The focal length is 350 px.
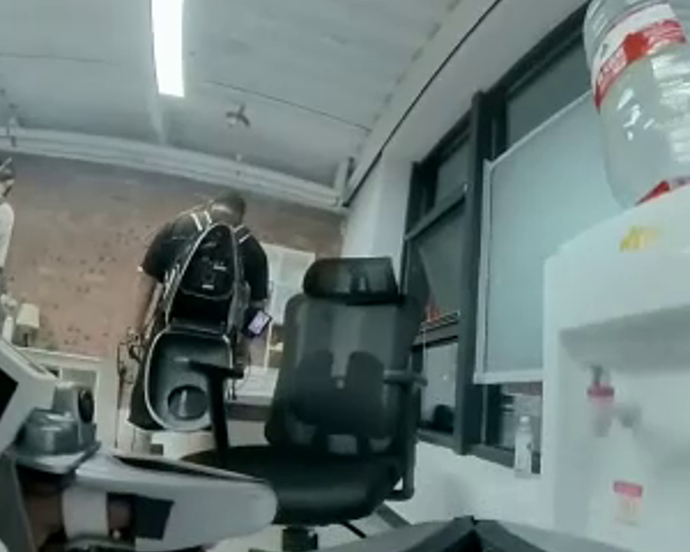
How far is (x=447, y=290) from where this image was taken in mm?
2056

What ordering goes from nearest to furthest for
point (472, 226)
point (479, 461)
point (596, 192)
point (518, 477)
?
point (518, 477), point (596, 192), point (479, 461), point (472, 226)

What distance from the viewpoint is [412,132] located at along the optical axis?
2588 millimetres

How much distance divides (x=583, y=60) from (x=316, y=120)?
2.11 meters

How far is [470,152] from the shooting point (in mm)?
1930

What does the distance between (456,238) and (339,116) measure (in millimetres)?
1547

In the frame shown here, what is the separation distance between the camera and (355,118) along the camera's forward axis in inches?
114.61

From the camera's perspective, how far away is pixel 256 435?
289.8 cm

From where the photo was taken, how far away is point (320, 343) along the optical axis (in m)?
1.22

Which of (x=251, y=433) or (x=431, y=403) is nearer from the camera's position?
(x=431, y=403)

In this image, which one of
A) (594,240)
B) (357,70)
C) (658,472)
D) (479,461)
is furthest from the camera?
(357,70)

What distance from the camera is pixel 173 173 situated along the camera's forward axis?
11.099 feet

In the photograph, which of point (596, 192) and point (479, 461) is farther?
point (479, 461)

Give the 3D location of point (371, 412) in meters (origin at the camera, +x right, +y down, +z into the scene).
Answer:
(0.066, 0.424, 1.050)

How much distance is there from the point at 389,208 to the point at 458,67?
1.10m

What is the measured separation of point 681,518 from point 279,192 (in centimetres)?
362.3

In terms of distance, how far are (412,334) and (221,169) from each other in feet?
9.06

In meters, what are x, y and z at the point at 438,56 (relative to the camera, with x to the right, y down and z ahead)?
(0.472, -1.373, 2.016)

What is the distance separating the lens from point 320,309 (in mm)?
1291

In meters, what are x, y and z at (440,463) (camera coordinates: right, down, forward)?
(0.350, 0.760, 1.246)

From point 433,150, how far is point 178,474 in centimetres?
284.2

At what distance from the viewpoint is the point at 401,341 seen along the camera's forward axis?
1.13 metres

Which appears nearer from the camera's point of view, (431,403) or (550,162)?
(550,162)
